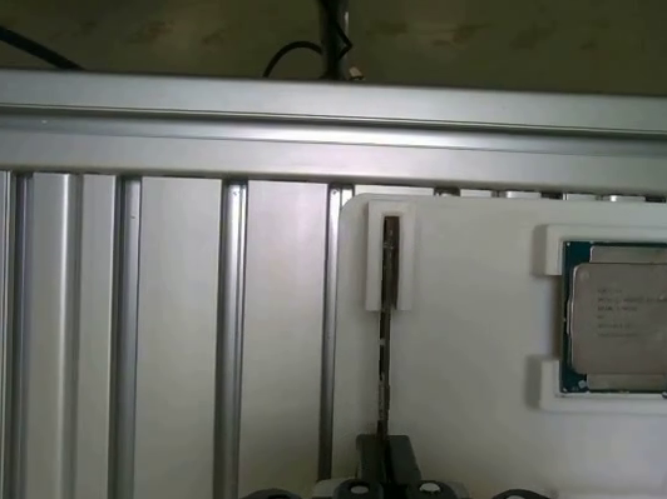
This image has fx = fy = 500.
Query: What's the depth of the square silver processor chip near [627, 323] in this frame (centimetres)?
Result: 16.1
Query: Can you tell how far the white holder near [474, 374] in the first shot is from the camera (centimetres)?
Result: 17.4
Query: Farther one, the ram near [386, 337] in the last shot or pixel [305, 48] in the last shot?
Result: pixel [305, 48] in the last shot
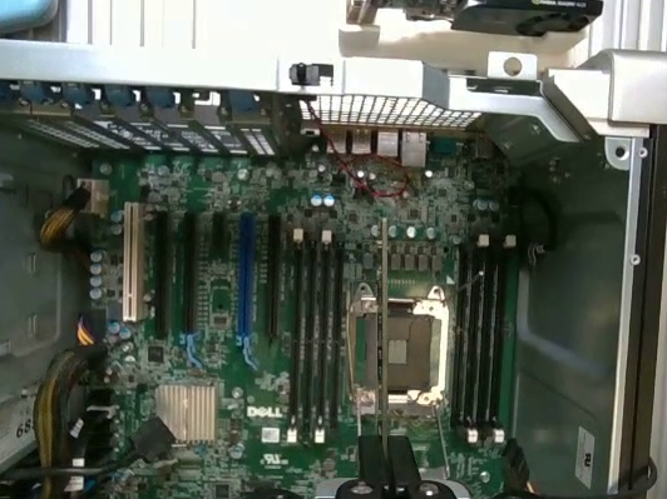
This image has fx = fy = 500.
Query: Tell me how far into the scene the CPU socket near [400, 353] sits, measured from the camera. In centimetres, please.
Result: 37.8
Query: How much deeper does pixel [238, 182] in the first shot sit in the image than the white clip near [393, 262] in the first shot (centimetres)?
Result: 3.4
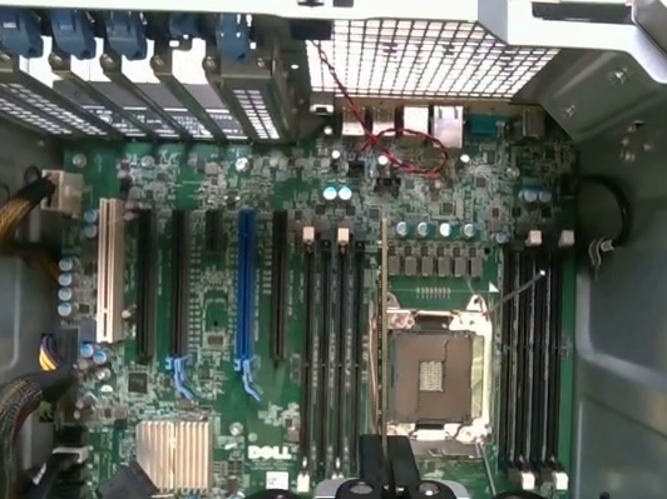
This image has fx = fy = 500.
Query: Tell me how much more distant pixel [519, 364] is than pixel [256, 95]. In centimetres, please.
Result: 8.2
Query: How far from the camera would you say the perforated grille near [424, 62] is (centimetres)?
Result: 22.7
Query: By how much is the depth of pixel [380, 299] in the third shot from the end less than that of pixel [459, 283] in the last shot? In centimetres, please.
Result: 15.6
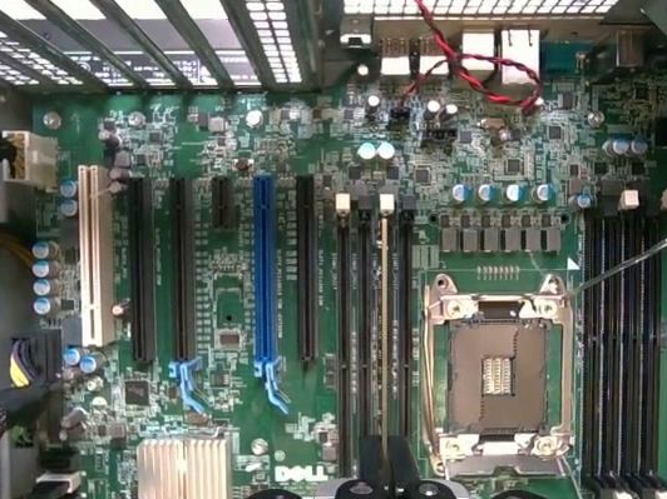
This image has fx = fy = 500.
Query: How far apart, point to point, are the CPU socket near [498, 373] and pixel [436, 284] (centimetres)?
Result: 5.6
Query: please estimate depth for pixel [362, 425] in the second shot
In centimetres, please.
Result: 38.0
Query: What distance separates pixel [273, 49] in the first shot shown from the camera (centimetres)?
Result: 105.0
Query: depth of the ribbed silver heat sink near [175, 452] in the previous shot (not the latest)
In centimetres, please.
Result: 30.2
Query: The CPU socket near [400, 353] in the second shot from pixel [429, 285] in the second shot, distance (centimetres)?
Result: 5.7
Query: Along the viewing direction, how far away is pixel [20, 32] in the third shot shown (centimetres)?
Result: 19.2
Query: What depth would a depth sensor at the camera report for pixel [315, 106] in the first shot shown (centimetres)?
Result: 18.6
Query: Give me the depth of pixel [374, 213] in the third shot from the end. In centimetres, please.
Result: 37.8
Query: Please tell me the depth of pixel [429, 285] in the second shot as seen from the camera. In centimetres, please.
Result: 37.9
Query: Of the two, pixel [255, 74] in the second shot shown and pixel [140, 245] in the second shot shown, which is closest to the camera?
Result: pixel [255, 74] in the second shot shown
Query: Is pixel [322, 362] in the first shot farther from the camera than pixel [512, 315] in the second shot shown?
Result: No.
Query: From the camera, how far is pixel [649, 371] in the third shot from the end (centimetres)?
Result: 22.7
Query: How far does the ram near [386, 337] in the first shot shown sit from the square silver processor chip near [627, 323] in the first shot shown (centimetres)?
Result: 8.1
